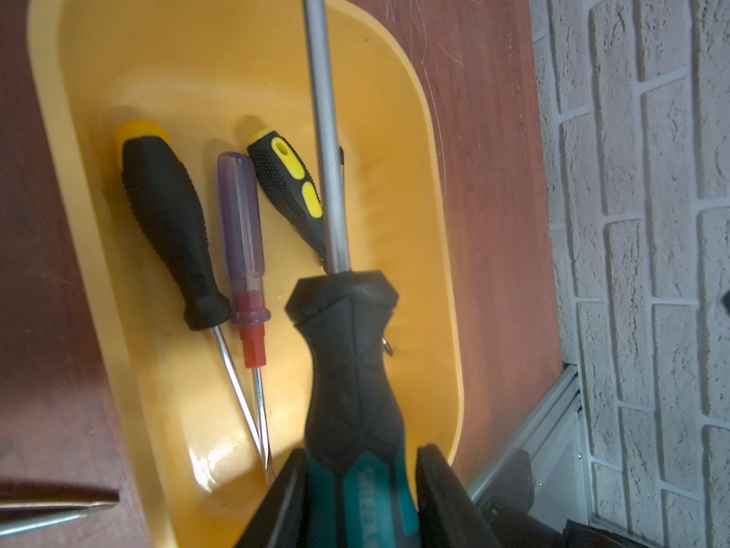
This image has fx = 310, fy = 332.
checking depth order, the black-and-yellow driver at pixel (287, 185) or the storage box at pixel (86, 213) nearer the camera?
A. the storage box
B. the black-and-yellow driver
A
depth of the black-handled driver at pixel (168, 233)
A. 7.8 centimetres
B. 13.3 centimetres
B
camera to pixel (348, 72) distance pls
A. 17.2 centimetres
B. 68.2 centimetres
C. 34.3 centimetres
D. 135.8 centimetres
A
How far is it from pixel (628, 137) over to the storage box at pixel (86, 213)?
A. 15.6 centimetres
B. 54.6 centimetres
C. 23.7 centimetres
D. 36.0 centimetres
B
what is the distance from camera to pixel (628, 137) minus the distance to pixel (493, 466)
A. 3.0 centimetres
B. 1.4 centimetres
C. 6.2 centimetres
C
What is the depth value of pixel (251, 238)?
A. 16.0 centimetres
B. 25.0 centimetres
A
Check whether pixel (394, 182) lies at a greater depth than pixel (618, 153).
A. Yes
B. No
B
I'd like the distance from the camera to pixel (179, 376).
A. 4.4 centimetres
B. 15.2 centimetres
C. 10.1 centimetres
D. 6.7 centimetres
B
